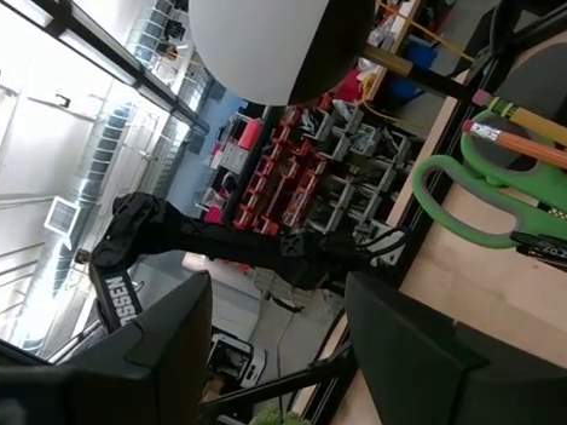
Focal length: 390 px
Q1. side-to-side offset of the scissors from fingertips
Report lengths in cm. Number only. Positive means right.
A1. 14.3

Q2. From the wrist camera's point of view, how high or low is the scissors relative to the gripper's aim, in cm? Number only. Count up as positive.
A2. 0.5

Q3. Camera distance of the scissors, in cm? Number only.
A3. 20.1

